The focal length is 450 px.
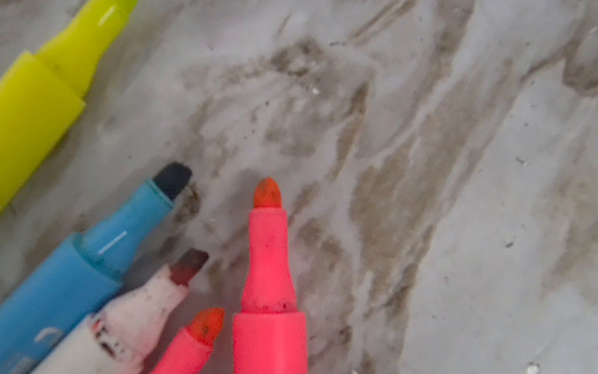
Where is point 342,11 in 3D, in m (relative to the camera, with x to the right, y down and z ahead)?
(0.009, -0.035, 0.108)

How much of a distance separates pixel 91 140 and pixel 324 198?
0.179 ft

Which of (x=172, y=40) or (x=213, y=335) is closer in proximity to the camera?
(x=213, y=335)

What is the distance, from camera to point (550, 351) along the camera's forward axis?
0.09m

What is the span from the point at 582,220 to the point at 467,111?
3.2 centimetres

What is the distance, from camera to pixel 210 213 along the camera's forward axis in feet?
0.33

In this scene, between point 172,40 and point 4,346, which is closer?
point 4,346

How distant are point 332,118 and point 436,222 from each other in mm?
31

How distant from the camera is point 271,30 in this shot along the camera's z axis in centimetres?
10.8

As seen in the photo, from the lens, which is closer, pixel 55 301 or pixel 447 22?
pixel 55 301

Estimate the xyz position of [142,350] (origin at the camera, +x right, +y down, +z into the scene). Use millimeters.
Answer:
(-31, 30, 85)

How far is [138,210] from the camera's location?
0.09 meters

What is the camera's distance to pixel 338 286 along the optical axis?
0.318ft

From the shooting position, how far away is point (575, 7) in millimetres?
106

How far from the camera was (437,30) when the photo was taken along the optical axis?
0.11m

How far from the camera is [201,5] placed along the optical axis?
0.11m

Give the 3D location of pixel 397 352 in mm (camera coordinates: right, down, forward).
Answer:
(21, 33, 94)

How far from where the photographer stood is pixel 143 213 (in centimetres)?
9.0

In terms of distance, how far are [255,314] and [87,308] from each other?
0.114 ft

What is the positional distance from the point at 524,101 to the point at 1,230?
11.9cm

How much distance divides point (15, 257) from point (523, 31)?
121 millimetres
